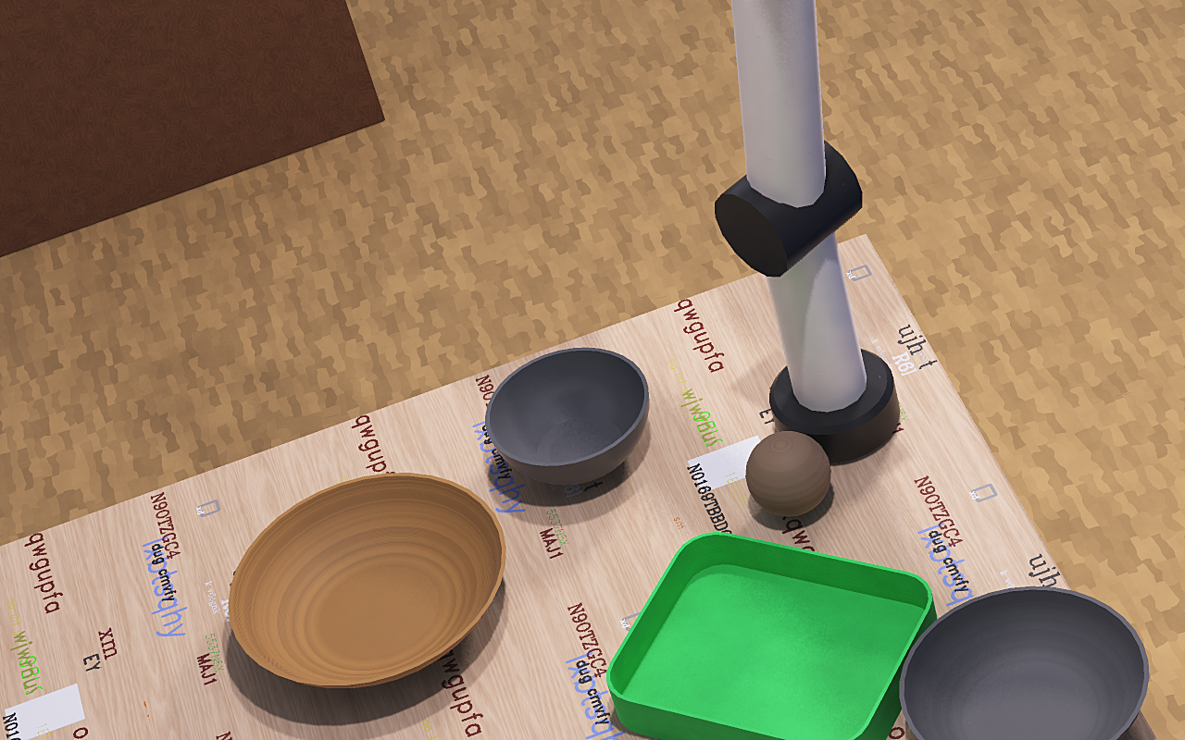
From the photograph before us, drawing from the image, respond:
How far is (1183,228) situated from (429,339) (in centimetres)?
83.2

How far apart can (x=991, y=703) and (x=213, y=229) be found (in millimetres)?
2000

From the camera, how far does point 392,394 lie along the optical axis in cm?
360.5

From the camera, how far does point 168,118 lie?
3.872 metres

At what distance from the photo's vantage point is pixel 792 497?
7.112 feet

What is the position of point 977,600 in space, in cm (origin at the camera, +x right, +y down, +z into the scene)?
(24.1, 14.5, 206.5)

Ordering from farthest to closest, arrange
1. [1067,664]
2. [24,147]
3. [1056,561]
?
[24,147], [1056,561], [1067,664]

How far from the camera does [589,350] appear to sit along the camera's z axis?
229.5 centimetres

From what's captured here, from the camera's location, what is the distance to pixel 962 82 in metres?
3.782

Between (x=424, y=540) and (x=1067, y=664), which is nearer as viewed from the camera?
(x=1067, y=664)

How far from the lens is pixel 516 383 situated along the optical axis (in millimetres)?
2297

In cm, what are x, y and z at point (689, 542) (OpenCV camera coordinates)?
(6.3, 11.3, 216.1)

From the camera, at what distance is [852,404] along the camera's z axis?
2.217m

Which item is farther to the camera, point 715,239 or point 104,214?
point 104,214

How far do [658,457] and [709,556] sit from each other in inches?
4.69

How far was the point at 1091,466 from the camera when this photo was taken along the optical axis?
3.302m

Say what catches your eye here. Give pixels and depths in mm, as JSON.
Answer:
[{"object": "bowl", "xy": [367, 580], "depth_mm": 2239}]

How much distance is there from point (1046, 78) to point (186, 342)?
102.4 centimetres
